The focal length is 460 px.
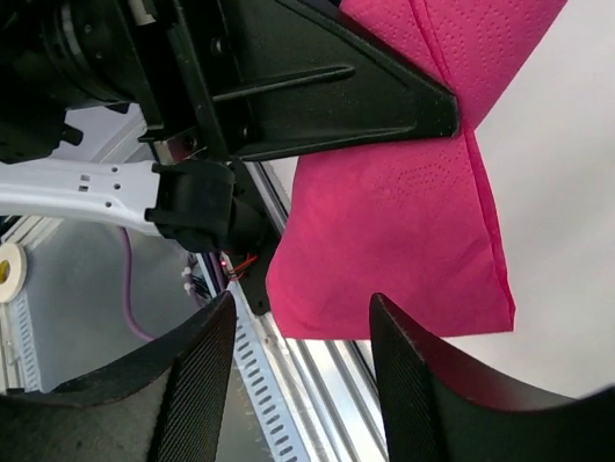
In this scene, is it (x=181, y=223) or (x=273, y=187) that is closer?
(x=181, y=223)

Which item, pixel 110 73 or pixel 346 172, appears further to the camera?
pixel 110 73

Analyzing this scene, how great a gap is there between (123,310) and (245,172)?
10.16 inches

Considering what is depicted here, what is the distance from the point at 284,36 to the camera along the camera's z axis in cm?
14.6

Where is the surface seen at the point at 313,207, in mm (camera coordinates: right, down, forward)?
(2, -9, 173)

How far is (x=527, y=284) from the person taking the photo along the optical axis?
38.9 cm

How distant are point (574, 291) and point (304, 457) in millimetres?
293

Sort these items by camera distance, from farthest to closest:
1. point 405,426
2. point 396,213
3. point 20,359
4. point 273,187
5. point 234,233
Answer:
point 20,359 → point 273,187 → point 234,233 → point 396,213 → point 405,426

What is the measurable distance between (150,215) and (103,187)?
0.050m

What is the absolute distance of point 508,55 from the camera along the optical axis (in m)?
0.125

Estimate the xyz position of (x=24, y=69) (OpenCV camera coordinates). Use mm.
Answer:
(-132, -75, 213)

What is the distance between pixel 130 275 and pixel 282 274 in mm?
482

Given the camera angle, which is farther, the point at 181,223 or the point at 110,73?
the point at 181,223

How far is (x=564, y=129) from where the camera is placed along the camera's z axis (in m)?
0.407

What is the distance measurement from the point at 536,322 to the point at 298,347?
0.758ft

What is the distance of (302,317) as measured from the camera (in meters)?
0.210

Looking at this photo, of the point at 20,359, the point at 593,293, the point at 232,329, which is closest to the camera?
the point at 232,329

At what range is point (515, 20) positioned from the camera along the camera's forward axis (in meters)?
0.119

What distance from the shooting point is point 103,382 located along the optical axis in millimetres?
76

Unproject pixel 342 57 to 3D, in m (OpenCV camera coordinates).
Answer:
(0.011, -0.053, 0.140)

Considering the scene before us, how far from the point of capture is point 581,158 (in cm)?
39.4

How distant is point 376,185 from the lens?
157mm

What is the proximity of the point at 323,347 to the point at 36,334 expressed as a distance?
504 mm
